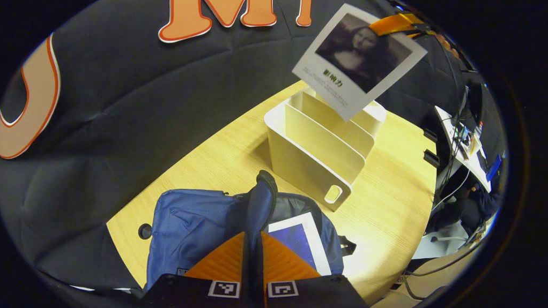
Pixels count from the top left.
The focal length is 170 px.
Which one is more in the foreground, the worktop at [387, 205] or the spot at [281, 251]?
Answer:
The spot at [281, 251]
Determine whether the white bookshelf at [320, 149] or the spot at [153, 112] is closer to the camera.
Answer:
The spot at [153, 112]
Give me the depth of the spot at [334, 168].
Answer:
434 mm
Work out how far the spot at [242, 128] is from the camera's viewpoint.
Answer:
589 mm
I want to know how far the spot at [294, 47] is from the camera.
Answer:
566 mm
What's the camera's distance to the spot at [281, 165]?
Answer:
430 mm
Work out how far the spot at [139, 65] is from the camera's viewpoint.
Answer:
194 mm
